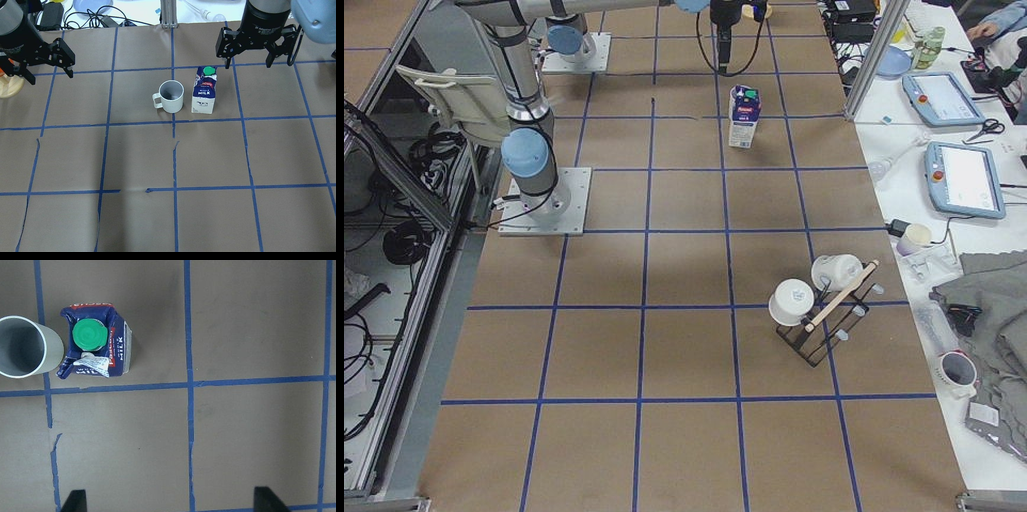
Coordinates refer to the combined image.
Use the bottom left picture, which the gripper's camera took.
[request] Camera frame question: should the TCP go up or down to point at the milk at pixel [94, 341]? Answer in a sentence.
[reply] For the jaws to point directly at the milk at pixel [94, 341], the camera frame direction is up.
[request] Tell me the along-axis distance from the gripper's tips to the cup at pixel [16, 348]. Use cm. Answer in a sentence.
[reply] Looking down the gripper's axis, the fingertips are behind the cup at pixel [16, 348] by 29.7 cm.
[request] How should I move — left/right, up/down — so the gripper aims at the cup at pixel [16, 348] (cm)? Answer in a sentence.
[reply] Getting the TCP in line with the cup at pixel [16, 348] takes 22.8 cm left and 10.7 cm up.
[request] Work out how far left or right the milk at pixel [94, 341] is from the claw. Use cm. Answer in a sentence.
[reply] Lining my fingers up with the milk at pixel [94, 341] takes a sideways move of 6.5 cm left.
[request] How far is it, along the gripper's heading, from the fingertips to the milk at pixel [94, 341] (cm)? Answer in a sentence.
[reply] The milk at pixel [94, 341] lies ahead of the gripper tips, along the gripper axis, by 12.1 cm.
